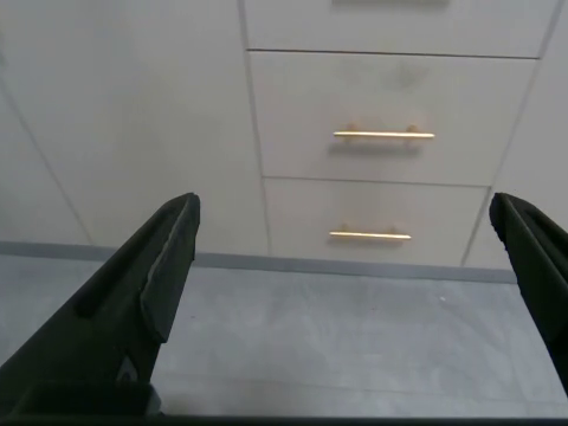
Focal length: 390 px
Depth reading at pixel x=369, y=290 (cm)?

The distance from the camera to pixel x=369, y=290 is 87.0 centimetres.

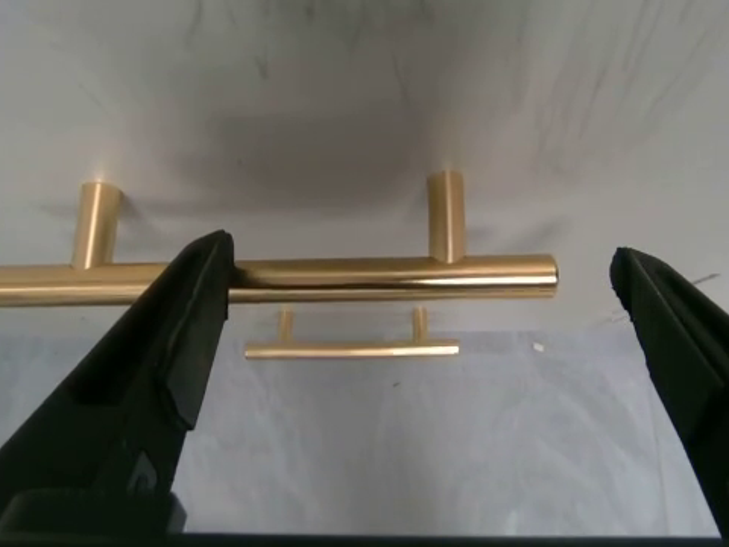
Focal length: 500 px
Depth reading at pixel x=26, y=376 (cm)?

The distance from the camera to pixel x=26, y=376 is 58.7 centimetres.

